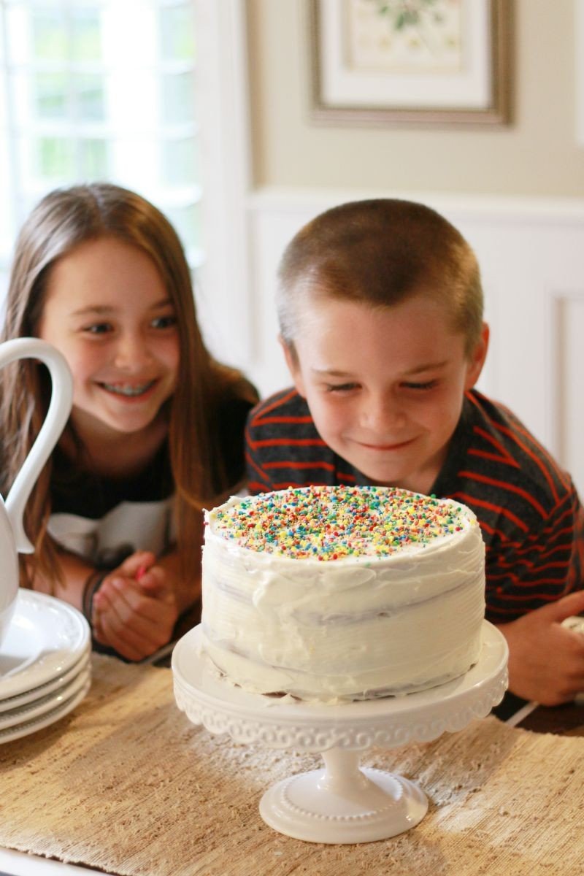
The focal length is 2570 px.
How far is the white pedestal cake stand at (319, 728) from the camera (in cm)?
151.3
